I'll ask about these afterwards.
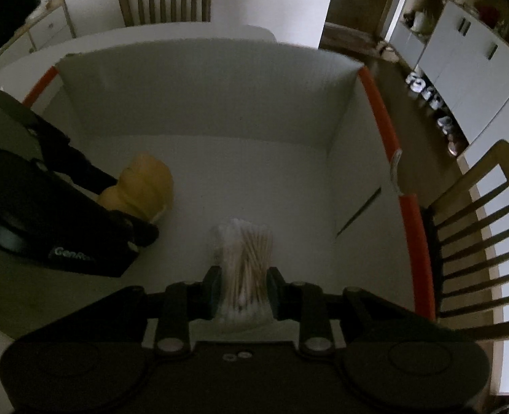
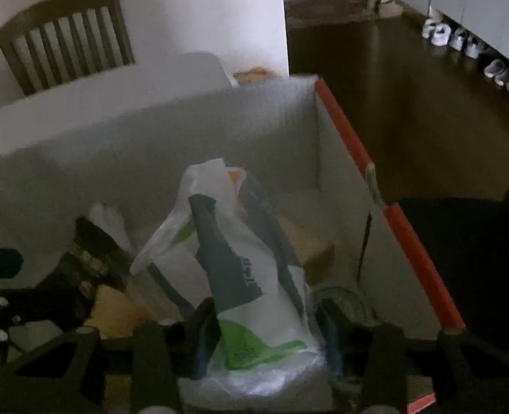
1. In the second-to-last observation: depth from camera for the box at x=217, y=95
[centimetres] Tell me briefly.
Around 20.0 cm.
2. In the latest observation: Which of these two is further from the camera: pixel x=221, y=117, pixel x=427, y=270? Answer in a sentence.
Pixel x=221, y=117 is further.
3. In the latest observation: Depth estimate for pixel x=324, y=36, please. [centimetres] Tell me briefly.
Looks like 215.0 cm.
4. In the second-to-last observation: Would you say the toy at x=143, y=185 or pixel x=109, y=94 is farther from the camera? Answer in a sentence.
That would be pixel x=109, y=94.
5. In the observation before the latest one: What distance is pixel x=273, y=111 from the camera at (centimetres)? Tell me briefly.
Roughly 21.3 cm.
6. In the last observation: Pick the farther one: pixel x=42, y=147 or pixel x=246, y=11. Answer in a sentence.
Pixel x=246, y=11 is further.
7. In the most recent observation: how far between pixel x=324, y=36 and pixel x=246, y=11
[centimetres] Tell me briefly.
About 116.6 cm, straight-line.
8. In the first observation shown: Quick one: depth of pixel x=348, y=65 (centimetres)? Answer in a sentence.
It's roughly 16.2 cm from the lens.
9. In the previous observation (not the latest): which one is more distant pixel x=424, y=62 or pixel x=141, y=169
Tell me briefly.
Pixel x=424, y=62.
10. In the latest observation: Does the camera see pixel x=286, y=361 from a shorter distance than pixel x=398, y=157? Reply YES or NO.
YES.
